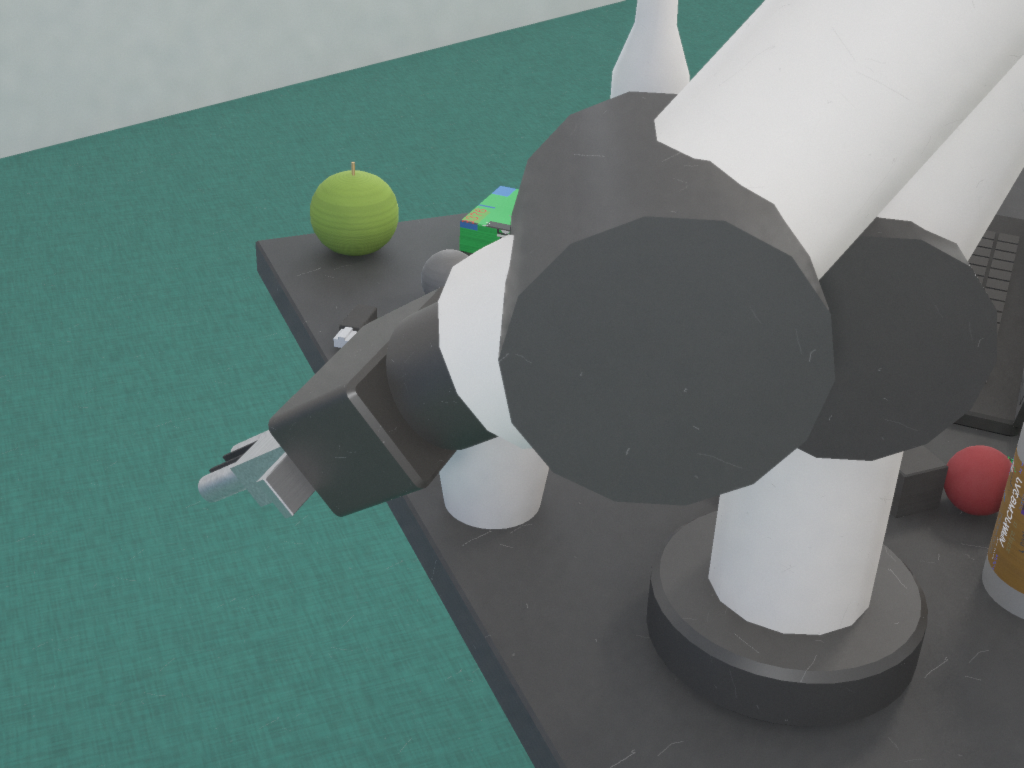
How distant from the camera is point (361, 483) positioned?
1.756 ft

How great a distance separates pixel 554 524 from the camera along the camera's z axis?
76.1 centimetres

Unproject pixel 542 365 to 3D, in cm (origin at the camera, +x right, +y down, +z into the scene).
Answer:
(1.0, -0.6, 41.6)

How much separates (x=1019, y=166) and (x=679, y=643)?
269 millimetres

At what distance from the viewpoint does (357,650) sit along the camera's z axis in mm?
1953

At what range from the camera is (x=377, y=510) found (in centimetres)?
225.0

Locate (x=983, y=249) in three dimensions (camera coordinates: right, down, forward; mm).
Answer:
(381, -109, 1077)

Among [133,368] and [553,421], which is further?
[133,368]

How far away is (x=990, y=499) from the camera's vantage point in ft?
2.49

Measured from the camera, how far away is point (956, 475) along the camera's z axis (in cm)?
76.7

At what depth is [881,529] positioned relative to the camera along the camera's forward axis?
2.047 feet

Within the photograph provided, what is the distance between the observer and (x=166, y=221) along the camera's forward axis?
3.22 metres

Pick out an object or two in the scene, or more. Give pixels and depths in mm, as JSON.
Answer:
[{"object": "plug", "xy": [354, 323], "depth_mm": 933}]

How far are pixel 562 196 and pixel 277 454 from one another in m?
0.20

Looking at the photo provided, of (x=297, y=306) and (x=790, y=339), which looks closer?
(x=790, y=339)

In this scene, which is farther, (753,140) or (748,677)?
(748,677)

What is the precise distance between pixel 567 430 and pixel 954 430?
1.679 ft

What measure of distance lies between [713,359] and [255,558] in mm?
1802
